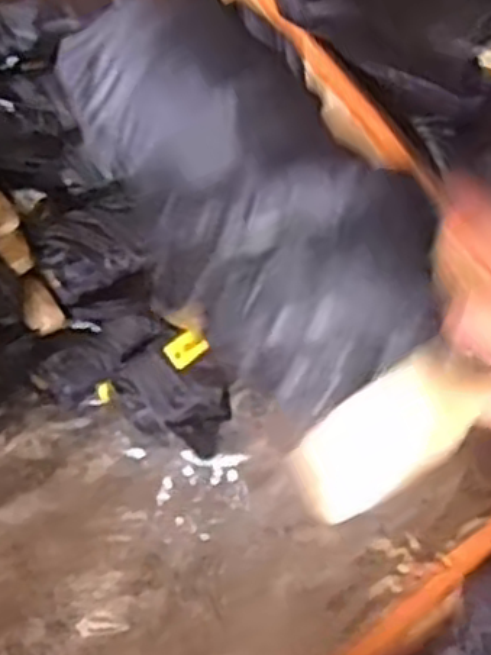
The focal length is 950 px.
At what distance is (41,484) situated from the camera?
2.167ft

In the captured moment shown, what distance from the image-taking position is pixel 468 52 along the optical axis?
517mm

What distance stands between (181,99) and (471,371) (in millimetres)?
170

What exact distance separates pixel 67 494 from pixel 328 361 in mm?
423

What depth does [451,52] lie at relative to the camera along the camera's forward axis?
1.709 feet

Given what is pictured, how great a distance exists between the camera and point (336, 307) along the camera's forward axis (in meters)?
0.268

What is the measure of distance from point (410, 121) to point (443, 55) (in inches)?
2.92

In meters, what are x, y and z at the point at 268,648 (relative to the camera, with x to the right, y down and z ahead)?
(0.014, 0.191, 0.588)

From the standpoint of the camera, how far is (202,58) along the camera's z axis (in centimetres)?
28.9

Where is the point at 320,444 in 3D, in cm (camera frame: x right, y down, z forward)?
(2.2, 3.4, 28.1)

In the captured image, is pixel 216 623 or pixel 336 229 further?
pixel 216 623

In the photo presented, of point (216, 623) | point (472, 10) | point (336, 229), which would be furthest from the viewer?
point (216, 623)

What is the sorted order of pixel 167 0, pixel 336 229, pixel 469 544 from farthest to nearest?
pixel 469 544 > pixel 167 0 > pixel 336 229

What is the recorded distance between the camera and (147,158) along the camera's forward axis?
0.963ft

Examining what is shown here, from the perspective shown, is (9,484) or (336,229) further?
(9,484)

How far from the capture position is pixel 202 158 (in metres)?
0.291

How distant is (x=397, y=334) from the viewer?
27.2 centimetres

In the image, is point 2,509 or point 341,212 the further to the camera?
point 2,509

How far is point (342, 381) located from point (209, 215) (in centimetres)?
6.2

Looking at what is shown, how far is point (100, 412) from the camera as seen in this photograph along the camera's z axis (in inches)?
27.05

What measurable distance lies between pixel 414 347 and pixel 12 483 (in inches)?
17.73

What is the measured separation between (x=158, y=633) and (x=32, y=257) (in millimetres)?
260

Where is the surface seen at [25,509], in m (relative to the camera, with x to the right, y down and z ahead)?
(-0.147, 0.120, 0.652)
